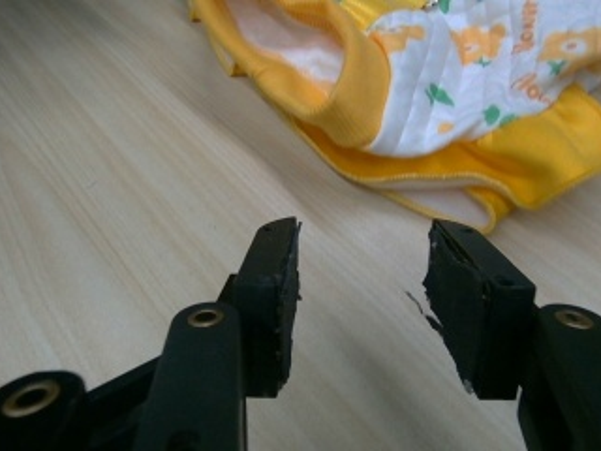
> Work out which of the garment at 494,85 and the spot at pixel 449,273 is closer to the camera.
The spot at pixel 449,273
> Work out which of the spot at pixel 0,70 and the spot at pixel 29,369 is closer to the camera.
The spot at pixel 29,369
> Work out which of the spot at pixel 61,42 and the spot at pixel 344,329 is closer to the camera.
The spot at pixel 344,329
> Work out which of the spot at pixel 102,273 and the spot at pixel 231,311 is closer to the camera.
The spot at pixel 231,311
> Taking depth into account, what's the distance between the garment at 494,85 and the spot at pixel 0,70? Roughly is fine.
257 millimeters
> The spot at pixel 102,273 is how far from the spot at pixel 231,311? Roughly is fine.
114 millimeters
